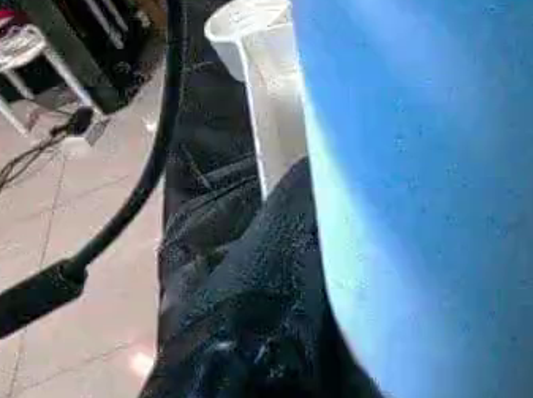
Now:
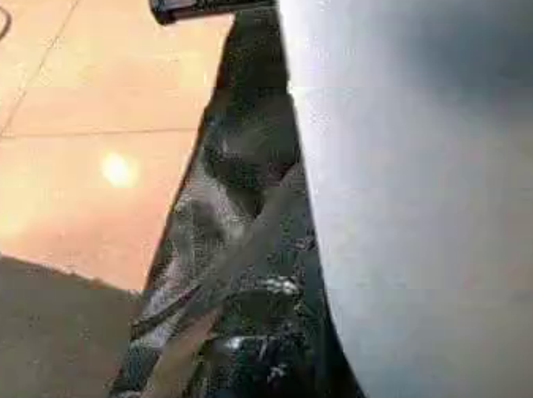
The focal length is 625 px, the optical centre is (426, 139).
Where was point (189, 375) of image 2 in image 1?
on the gripper
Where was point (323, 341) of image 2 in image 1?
on the gripper
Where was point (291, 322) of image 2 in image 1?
on the gripper
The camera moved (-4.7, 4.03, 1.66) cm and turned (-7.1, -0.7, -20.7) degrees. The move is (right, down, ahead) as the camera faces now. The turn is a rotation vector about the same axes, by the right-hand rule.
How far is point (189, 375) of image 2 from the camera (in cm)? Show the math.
Same point in image 1: it moves with the camera, so can't triangulate
Depth by eye ≈ 6.3 cm
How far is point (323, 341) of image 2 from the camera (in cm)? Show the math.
Same point in image 1: it moves with the camera, so can't triangulate
Depth by eye ≈ 7.3 cm
